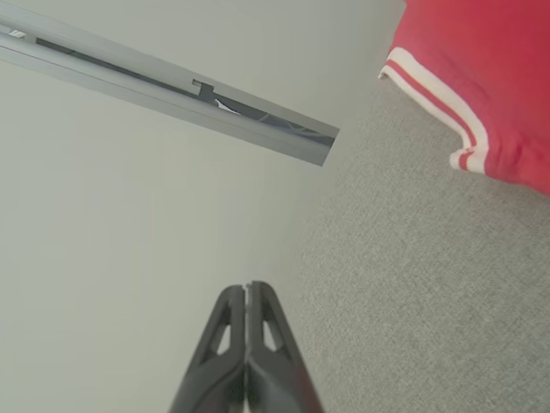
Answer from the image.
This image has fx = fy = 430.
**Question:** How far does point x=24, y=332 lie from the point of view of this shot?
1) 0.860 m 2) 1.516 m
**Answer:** 1

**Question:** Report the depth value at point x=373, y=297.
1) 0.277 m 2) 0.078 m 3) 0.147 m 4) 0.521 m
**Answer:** 1

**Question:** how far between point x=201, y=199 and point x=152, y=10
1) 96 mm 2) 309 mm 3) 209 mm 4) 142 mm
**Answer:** 2

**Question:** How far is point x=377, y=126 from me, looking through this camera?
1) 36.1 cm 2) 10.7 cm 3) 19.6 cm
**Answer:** 1

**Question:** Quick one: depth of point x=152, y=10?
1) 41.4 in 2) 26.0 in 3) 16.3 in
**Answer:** 2

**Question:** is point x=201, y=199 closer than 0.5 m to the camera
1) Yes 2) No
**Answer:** 2

